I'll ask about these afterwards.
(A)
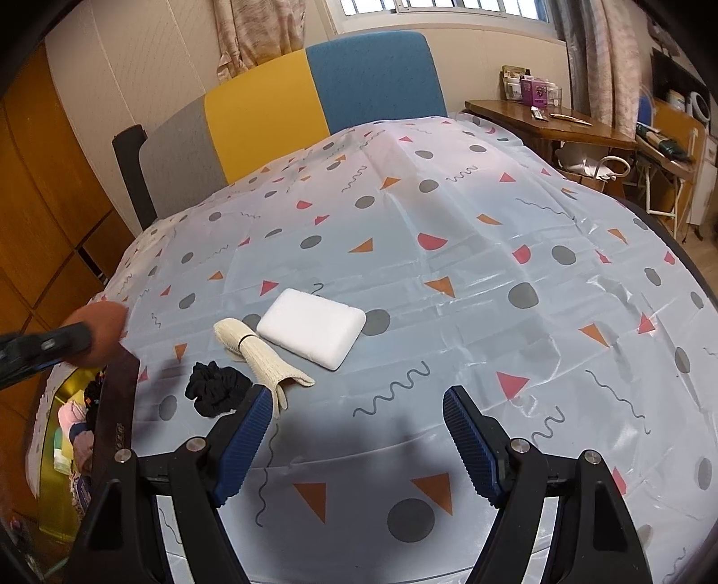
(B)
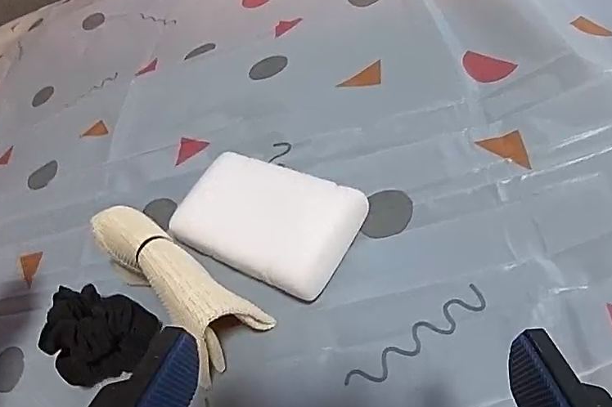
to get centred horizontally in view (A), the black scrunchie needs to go right.
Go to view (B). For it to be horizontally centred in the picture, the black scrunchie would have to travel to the right.
